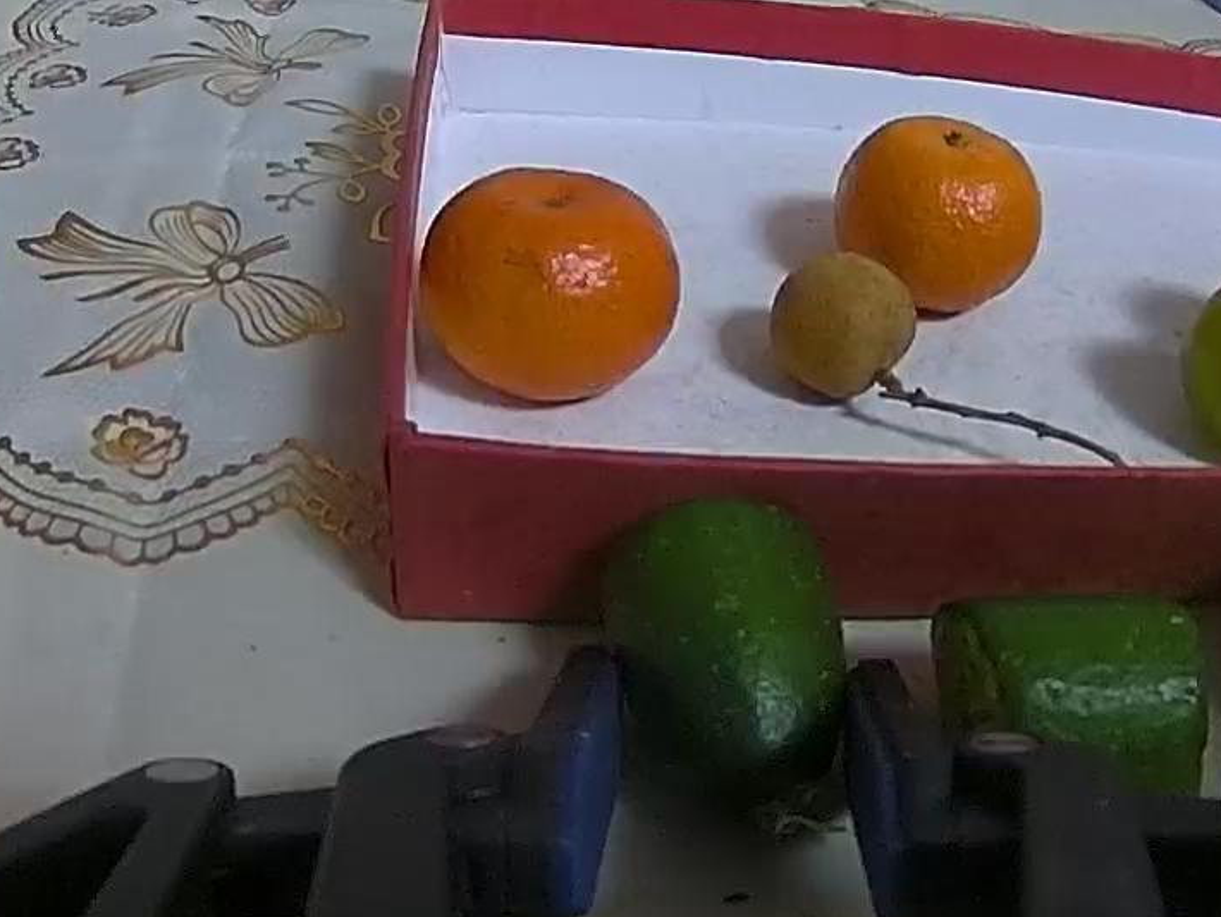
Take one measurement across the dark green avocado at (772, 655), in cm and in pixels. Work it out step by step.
Real size ~ 2.5 cm
Edges: (645, 701), (843, 631)
Size in the image = sqrt((843 - 645)**2 + (701 - 631)**2) = 210 px
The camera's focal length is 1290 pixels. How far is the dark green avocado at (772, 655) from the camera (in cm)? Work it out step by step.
Depth = focal length * real size / size in the image = 1290 * 2.5 / 210 = 15.4 cm
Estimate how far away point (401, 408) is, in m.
0.167
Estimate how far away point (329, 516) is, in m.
0.194
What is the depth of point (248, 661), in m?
0.167
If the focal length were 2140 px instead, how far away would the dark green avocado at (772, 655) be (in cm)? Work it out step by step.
Depth = focal length * real size / size in the image = 2140 * 2.5 / 210 = 25.5 cm
